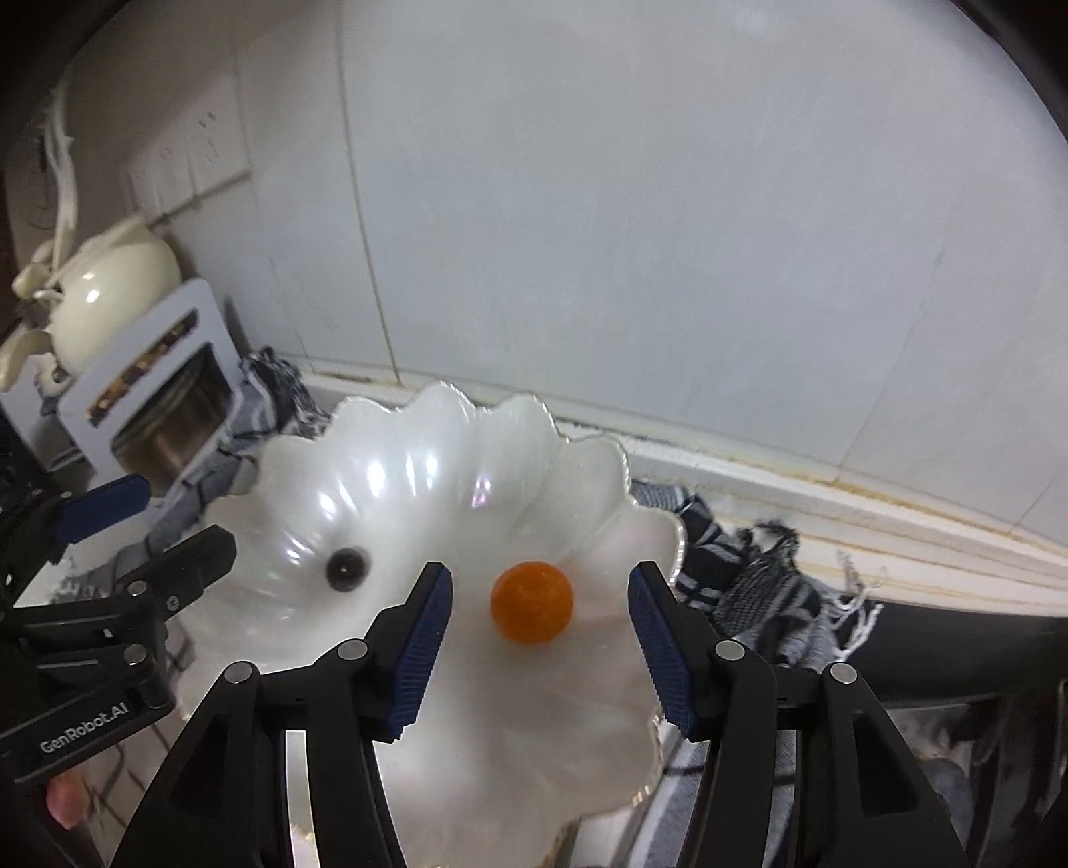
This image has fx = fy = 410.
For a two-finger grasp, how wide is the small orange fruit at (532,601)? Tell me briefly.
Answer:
The small orange fruit at (532,601): about 4.4 cm.
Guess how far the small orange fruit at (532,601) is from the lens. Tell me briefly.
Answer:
Around 20.3 cm.
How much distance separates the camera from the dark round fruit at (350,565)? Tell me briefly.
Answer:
Somewhere near 22.7 cm.
